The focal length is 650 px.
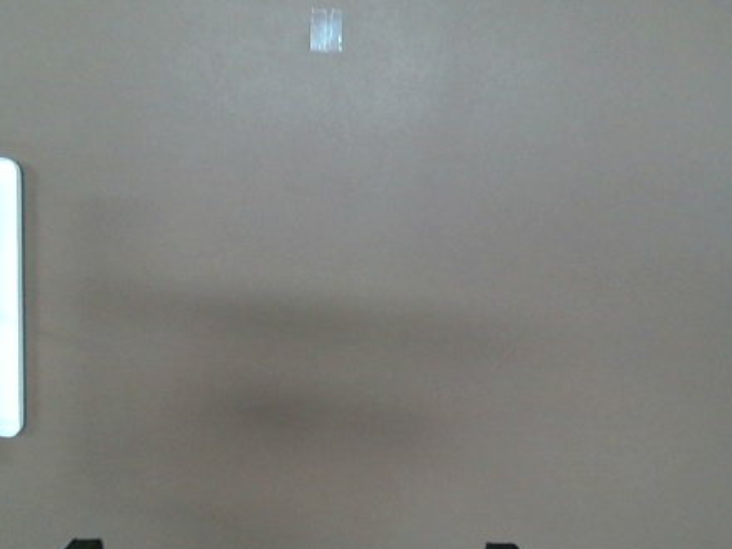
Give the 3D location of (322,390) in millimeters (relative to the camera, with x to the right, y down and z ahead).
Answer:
(-38, 101, 555)

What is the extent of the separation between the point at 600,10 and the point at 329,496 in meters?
0.461

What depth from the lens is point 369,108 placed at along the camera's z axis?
0.518 m

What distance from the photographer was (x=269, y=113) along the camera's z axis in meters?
0.516

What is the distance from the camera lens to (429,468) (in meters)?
0.570

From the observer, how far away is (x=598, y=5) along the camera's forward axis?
1.680 feet

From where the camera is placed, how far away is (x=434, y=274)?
0.542 m

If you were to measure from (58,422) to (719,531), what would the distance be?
1.998 ft

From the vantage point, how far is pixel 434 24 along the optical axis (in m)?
0.510

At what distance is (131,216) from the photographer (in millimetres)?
525

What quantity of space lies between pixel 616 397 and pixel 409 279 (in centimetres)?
21.1

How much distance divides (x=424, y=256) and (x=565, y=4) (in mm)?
221

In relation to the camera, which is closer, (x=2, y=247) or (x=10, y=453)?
(x=2, y=247)

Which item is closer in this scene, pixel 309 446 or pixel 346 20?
pixel 346 20

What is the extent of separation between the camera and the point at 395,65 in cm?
51.4

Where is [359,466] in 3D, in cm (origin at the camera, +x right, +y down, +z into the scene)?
(-0.6, 17.3, 56.8)

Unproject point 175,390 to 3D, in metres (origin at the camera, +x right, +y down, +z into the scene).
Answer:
(-0.167, 0.102, 0.550)

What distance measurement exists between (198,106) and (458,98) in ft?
0.677

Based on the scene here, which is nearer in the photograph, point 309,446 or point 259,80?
point 259,80

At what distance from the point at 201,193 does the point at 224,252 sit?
52mm

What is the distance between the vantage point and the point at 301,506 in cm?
57.2
